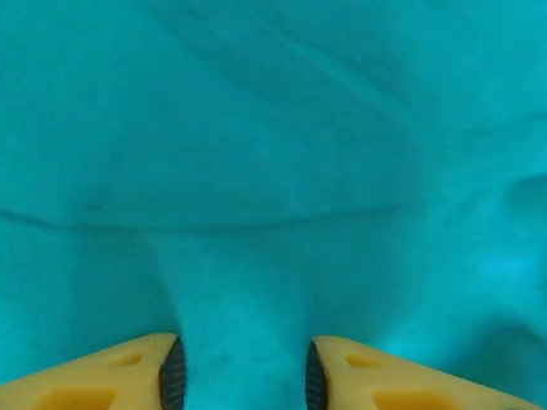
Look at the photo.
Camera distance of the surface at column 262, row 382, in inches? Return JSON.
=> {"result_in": 3.9}
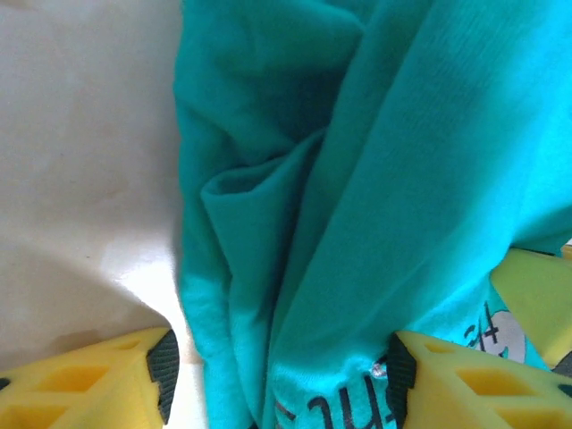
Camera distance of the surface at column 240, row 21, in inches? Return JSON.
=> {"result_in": 2.6}
